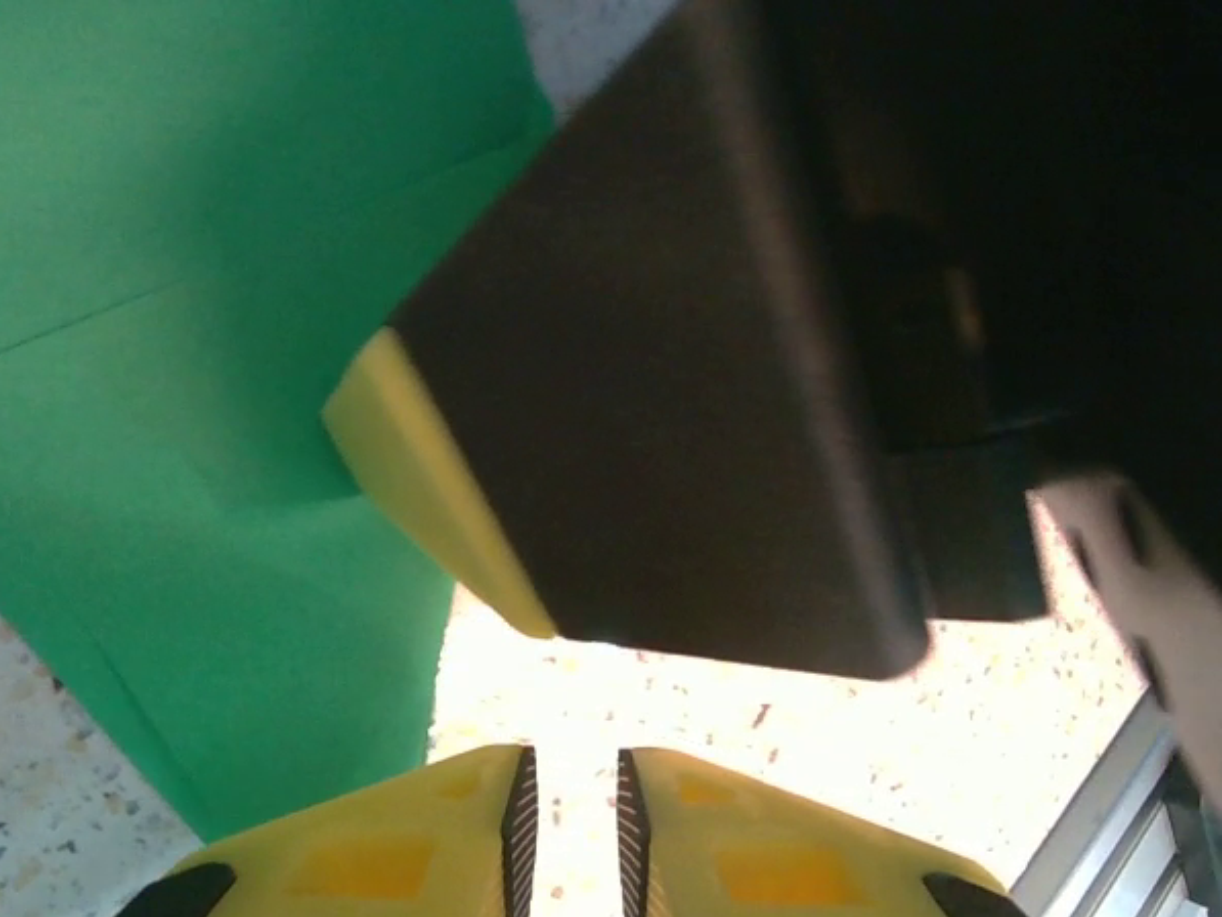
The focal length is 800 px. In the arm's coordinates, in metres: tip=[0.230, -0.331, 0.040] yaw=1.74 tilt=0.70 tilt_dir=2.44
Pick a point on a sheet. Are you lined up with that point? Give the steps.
Sheet: pixel (158, 310)
Going straight down, the gripper lands at: (469, 713)
Gap right in the picture ≈ -0.041 m
Gap up in the picture ≈ 0.056 m
Picture right, in the arm's axes = (cos(yaw), sin(yaw)) = (cos(1.74), sin(1.74)) = (-0.168, 0.986)
Picture up, in the arm's axes = (-sin(yaw), cos(yaw)) = (-0.986, -0.168)
Move = gap right × picture right + gap up × picture up = -0.041 × (-0.168, 0.986) + 0.056 × (-0.986, -0.168) = (-0.048, -0.050) m
Target = tip + move = (0.230, -0.331) + (-0.048, -0.050) = (0.182, -0.381) m
Distance to move = √((-0.048)² + (-0.050)²) = 0.069 m
Lined up (within 0.02 m)? 0.069 ≥ 0.02, so no
